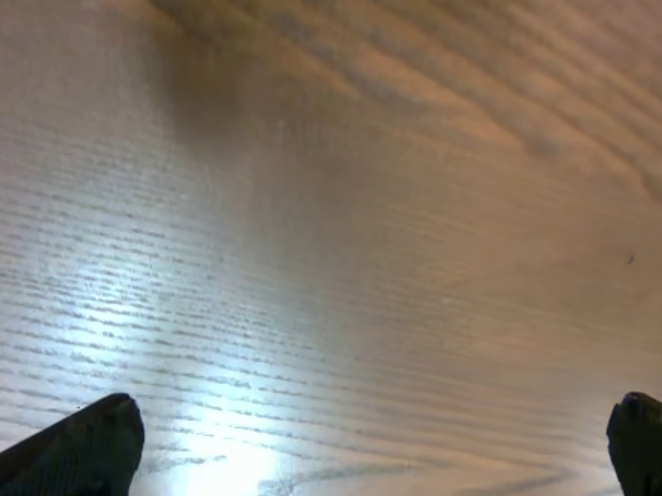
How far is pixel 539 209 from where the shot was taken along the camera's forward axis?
25.2 cm

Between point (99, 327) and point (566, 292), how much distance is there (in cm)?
23.6

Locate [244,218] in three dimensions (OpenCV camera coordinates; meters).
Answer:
(-0.036, -0.013, 0.220)

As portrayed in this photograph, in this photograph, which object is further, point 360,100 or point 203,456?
point 203,456

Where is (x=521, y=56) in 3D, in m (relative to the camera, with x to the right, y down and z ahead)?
(0.090, -0.091, 0.226)

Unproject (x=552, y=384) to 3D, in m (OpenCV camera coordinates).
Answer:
(0.133, 0.082, 0.288)

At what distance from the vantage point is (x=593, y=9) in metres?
0.23

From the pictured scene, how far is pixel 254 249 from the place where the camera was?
0.22 m

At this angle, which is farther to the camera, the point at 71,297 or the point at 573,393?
the point at 573,393

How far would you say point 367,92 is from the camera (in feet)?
0.71

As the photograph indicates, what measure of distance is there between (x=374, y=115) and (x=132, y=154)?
10.0 cm

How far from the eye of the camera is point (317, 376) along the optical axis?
250 millimetres

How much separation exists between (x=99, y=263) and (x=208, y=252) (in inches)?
1.67

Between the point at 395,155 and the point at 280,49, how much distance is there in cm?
6.7

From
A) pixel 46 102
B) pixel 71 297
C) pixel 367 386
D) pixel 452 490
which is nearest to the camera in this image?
pixel 46 102

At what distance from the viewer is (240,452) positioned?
252mm

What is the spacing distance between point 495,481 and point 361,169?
21.3cm

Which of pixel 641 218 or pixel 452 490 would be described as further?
pixel 452 490

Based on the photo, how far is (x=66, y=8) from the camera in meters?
0.18

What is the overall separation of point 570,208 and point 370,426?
158 millimetres

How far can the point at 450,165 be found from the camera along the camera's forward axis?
234 mm

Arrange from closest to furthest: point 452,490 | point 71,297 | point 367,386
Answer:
point 71,297
point 367,386
point 452,490

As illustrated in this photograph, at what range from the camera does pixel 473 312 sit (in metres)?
0.26
